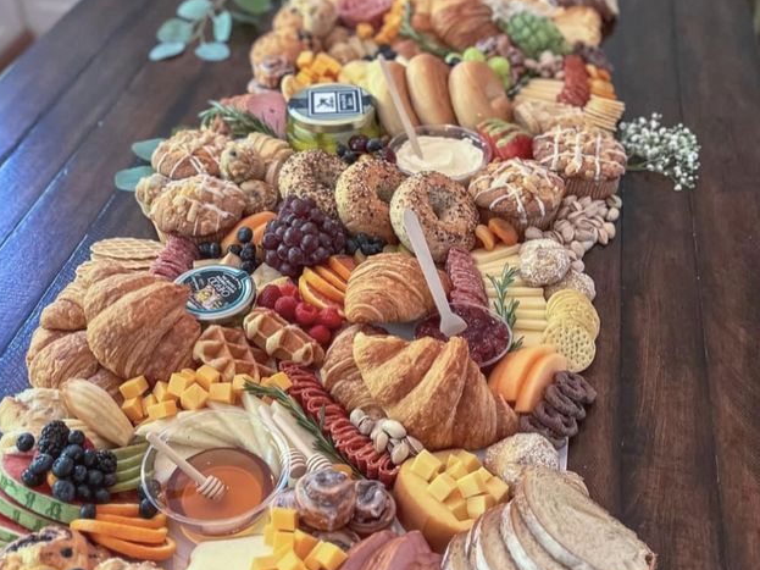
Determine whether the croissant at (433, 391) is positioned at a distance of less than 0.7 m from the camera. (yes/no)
no
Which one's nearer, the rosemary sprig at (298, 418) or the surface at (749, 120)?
the rosemary sprig at (298, 418)
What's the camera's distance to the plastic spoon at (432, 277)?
0.999 m
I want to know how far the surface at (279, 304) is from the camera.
1.024 m
